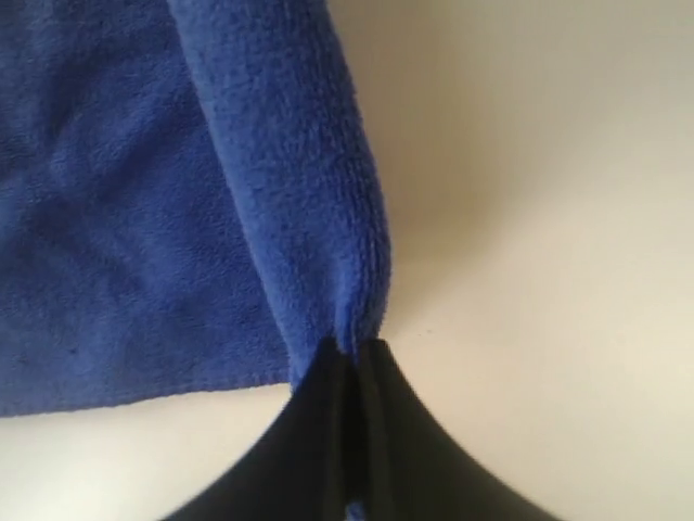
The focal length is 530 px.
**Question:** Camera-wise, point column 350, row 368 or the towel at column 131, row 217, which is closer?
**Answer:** Point column 350, row 368 is in front.

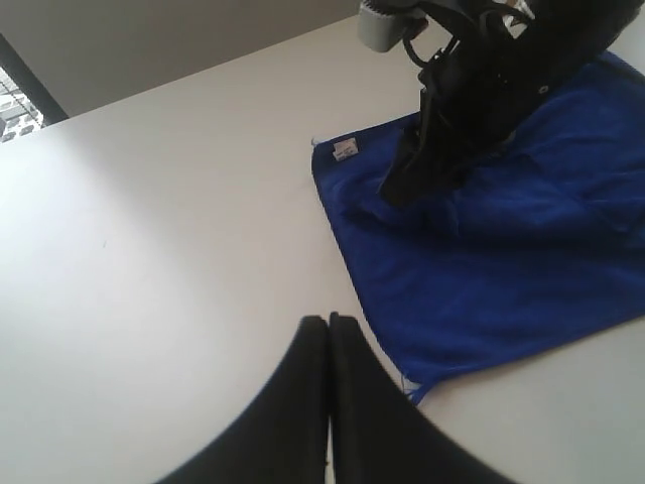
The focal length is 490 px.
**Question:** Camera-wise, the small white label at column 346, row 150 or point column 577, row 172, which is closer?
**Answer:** Point column 577, row 172 is in front.

